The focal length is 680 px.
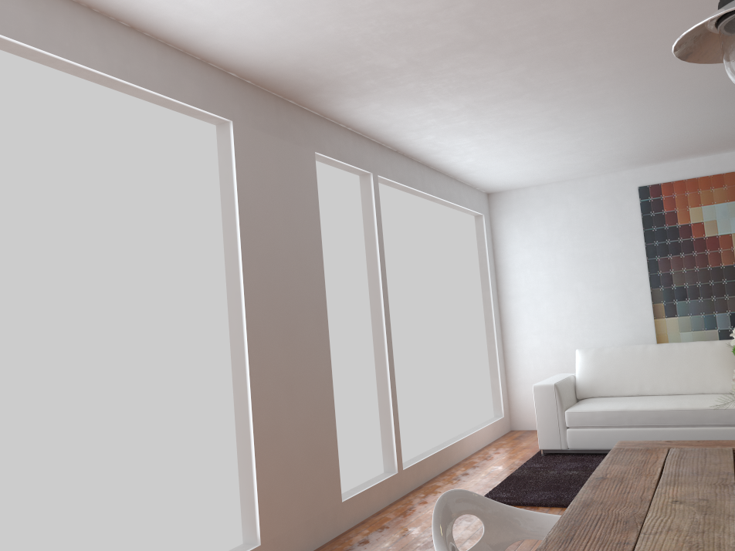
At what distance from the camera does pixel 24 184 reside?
724cm

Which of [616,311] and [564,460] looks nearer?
[564,460]

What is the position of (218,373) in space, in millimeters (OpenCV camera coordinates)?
(-1792, 1172, 8234)

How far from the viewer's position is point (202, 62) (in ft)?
10.8

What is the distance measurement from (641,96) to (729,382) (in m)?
2.52

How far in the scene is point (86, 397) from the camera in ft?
24.4

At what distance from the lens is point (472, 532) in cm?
377

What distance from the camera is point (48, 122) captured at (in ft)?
24.0

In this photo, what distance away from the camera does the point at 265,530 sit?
131 inches

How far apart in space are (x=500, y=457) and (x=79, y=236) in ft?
16.8

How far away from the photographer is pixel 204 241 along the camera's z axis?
840cm

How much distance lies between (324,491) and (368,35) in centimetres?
244

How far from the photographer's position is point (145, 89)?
2946 mm

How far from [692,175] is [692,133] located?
3.46 feet

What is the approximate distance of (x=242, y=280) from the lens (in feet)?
11.1

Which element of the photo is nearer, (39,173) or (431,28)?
(431,28)

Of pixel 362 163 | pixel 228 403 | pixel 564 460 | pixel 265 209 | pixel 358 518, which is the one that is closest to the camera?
pixel 265 209

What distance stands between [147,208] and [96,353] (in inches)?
69.6

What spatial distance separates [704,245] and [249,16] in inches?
200

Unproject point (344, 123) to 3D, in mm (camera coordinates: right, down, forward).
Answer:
(-149, -994, 4479)

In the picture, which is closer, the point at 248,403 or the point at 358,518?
the point at 248,403

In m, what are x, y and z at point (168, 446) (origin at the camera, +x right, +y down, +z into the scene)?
(-2.22, 1.91, 7.68)

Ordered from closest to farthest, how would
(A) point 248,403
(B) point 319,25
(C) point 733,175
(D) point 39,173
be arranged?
(B) point 319,25 < (A) point 248,403 < (C) point 733,175 < (D) point 39,173
